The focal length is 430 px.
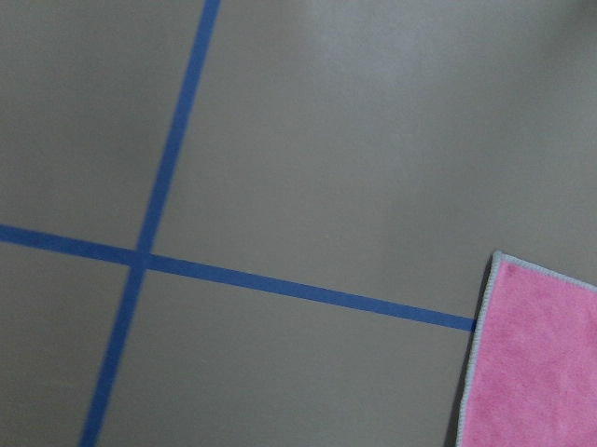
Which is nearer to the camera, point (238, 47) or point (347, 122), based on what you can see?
point (238, 47)

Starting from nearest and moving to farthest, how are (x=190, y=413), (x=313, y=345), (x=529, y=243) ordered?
(x=190, y=413) < (x=313, y=345) < (x=529, y=243)

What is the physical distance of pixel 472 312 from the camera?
1.134ft

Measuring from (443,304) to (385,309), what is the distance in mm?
51

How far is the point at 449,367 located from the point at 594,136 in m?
0.25

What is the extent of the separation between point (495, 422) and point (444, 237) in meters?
0.15

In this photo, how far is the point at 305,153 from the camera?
0.31 meters

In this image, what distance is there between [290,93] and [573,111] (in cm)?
26.5

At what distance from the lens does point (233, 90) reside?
0.29m

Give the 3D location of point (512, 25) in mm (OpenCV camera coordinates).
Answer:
(184, -172, 371)

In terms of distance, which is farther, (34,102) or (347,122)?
(347,122)

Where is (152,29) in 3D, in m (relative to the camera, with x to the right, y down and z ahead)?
(-0.095, -0.128, 0.281)

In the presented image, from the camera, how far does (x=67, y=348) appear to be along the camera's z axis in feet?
0.84

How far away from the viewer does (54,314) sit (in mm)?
256

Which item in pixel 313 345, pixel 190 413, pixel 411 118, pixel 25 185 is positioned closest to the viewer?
pixel 25 185

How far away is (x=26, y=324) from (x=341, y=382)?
206mm

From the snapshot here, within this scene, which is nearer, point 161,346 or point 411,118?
point 161,346

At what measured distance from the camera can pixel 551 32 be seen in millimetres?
384

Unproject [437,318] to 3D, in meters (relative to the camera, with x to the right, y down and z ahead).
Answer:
(0.107, 0.072, 0.335)

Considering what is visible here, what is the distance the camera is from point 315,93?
12.30 inches

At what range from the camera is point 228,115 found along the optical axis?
0.960 feet

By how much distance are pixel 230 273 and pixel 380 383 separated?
0.14 m

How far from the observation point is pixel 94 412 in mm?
260
